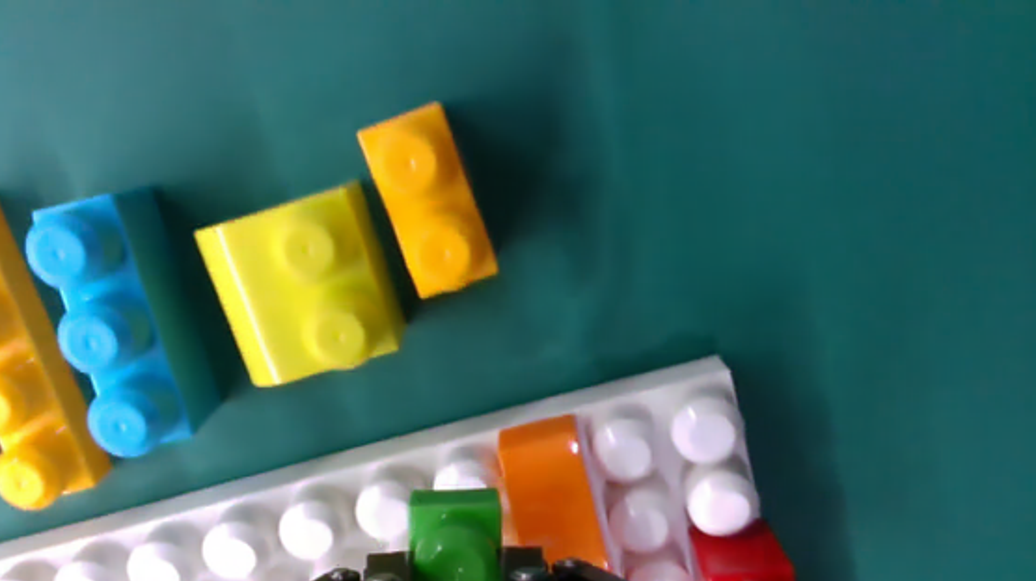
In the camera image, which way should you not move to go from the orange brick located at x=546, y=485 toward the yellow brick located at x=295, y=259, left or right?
right
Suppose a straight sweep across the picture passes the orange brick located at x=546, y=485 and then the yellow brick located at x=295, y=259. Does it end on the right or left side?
left
